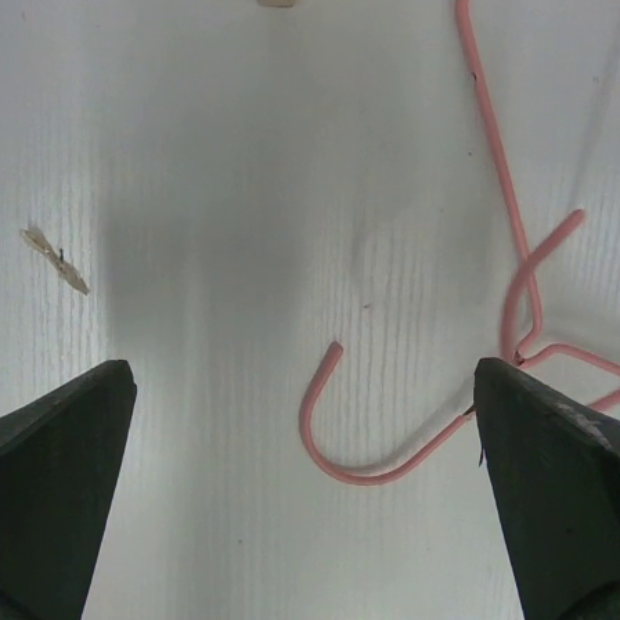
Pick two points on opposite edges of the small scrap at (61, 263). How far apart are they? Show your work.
Real span: about 3.0 cm
Opposite edges: (26, 228), (89, 291)
Apparent span = sqrt((89 - 26)^2 + (291 - 228)^2) = 89 px
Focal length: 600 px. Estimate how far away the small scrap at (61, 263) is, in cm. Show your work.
Depth = focal length * real span / apparent span = 600 * 3.0 / 89 = 20.2 cm
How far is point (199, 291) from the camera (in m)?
0.22
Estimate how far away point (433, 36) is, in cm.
22.3
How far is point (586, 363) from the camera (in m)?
0.26
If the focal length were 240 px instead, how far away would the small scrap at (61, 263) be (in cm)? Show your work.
Depth = focal length * real span / apparent span = 240 * 3.0 / 89 = 8.1 cm
